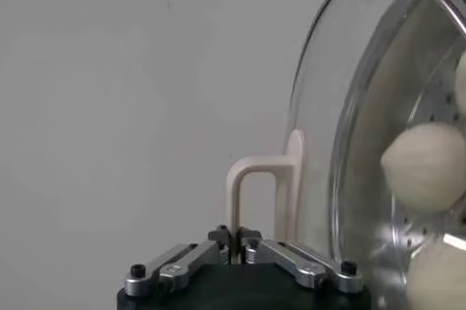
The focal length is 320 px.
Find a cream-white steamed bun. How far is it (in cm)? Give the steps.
Position in the image: (427, 164)
Edges: (397, 198), (461, 134)
Size in the image = √((461 - 397)² + (198 - 134)²) = 91 px
True size ≈ 7.2 cm
Depth = focal length · true size / size in the image = 320 · 7.2 / 91 = 25.3 cm
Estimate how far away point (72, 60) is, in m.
0.51
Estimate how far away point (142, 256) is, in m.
0.59
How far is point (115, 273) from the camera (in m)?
0.60
